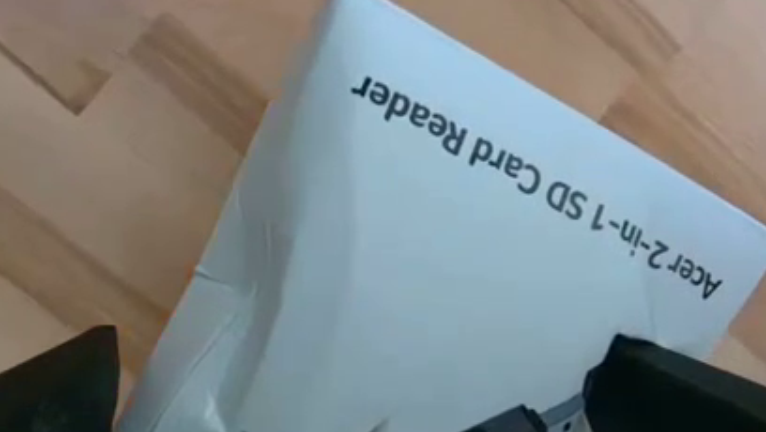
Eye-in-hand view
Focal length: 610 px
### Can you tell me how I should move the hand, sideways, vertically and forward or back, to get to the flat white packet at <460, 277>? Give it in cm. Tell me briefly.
Roughly 1.2 centimetres right, 2.1 centimetres up and 1.2 centimetres back.

